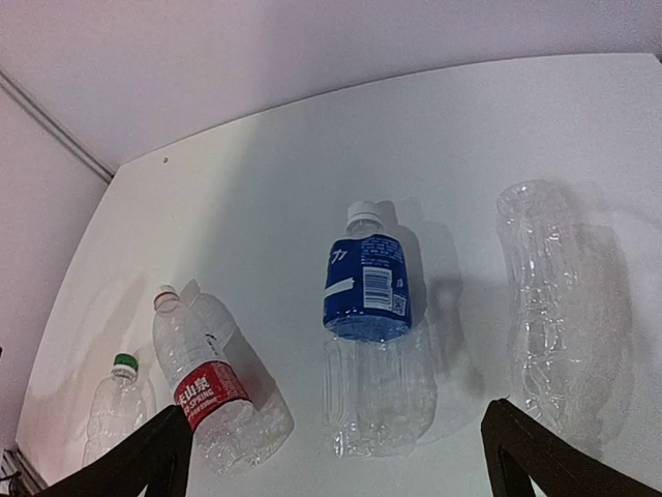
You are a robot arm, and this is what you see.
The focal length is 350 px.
Measured in 3D, the distance from the point at (637, 252) to the point at (71, 269) is 91.8 cm.
Measured in 3D, the distance from the point at (323, 209) to the point at (606, 302) is 29.6 cm.
Measured in 3D, the distance from the point at (86, 461) to the point at (261, 211) is 43.5 cm.
The point at (323, 209) and the point at (71, 269) differ in depth, and the closer of them is the point at (323, 209).
As for the point at (86, 461) and the point at (606, 302), the farther away is the point at (86, 461).
Comparing how far the point at (261, 211) and the point at (637, 252) are from the camera, the nearer is the point at (637, 252).
From where the picture was taken, the point at (294, 235) is about 38.7 cm away.
